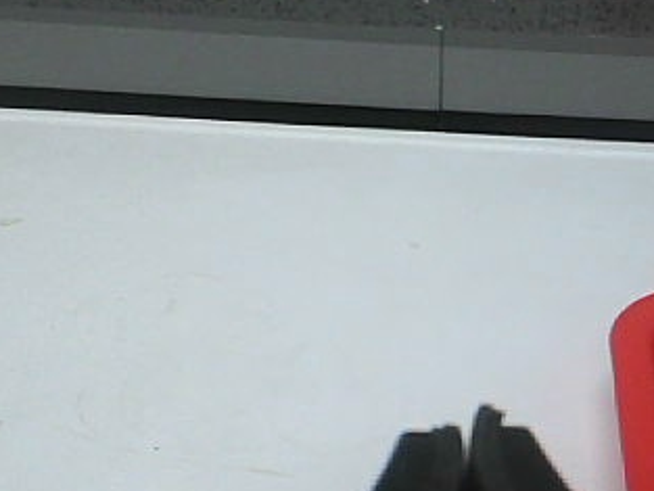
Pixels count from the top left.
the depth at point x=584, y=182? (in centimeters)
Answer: 49.6 centimeters.
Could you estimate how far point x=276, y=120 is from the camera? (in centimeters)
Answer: 56.8 centimeters.
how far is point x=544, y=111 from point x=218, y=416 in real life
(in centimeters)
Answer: 26.9 centimeters.
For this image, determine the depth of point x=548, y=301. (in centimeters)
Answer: 41.2 centimeters.
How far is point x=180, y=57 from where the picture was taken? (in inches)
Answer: 22.1 inches.
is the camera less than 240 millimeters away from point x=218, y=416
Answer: No.
